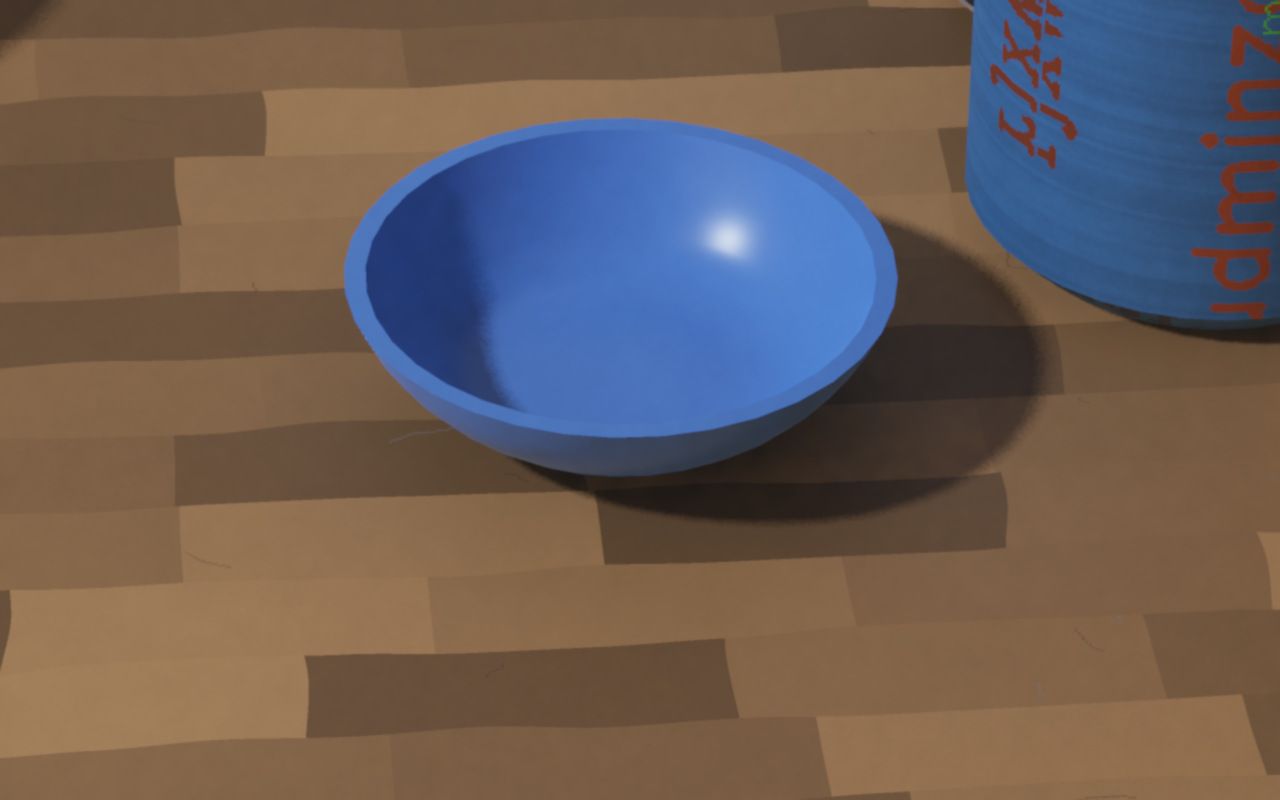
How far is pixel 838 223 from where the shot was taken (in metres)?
0.856

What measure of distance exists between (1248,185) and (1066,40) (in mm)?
33

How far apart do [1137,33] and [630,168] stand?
0.269 feet

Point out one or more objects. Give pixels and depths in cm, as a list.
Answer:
- bowl (620,292): 86.7 cm

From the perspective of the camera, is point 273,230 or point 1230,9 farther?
point 273,230

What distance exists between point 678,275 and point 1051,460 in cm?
6.5

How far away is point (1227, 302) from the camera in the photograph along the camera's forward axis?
0.858m

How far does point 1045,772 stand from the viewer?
787 millimetres

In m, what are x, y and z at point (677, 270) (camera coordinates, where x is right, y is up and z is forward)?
(0.005, 0.019, 0.869)

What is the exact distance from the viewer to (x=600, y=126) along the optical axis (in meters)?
0.872

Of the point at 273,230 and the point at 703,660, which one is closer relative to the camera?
the point at 703,660

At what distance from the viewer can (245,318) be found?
86.8 centimetres

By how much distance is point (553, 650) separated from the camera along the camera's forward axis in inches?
31.77

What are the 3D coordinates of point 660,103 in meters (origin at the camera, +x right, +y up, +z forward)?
(0.003, 0.045, 0.914)

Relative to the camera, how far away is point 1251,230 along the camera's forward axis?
85.1 cm

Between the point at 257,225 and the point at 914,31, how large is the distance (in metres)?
0.114

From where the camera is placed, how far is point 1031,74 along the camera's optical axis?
85.2cm
